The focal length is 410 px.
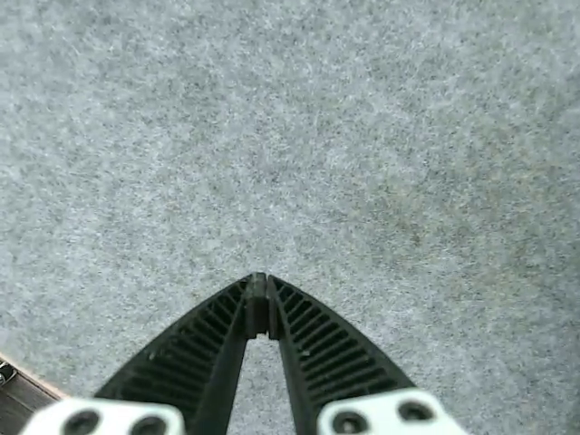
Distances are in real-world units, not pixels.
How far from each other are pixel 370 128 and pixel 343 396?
12.0 cm

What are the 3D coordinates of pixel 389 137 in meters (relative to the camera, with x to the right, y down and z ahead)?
(0.046, -0.032, 0.175)

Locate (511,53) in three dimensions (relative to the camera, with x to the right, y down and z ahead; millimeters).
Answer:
(91, -63, 163)

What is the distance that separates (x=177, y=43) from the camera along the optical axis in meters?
0.17

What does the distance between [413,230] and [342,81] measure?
0.07 meters

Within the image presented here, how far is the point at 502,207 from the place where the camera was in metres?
0.18

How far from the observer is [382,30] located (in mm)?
164

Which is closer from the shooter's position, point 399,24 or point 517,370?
point 399,24

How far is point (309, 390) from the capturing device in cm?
8.4

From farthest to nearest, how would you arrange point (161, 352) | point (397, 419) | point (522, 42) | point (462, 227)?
point (462, 227) > point (522, 42) > point (161, 352) > point (397, 419)

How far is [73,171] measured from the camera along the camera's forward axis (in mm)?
186

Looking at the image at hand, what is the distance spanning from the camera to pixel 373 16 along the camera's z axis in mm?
163

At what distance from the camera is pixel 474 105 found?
0.556ft

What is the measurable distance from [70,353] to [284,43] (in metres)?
0.18

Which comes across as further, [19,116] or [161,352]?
[19,116]

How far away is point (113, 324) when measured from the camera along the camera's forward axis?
0.678 feet

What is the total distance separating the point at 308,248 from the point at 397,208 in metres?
0.04

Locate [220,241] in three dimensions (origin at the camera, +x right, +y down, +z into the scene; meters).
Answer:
(-0.028, 0.013, 0.192)

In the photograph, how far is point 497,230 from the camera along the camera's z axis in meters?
0.18

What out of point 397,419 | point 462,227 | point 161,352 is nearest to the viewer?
point 397,419

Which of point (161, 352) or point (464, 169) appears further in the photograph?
point (464, 169)

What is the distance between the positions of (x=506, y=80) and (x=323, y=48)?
0.243ft

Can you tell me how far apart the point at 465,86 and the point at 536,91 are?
2.9cm
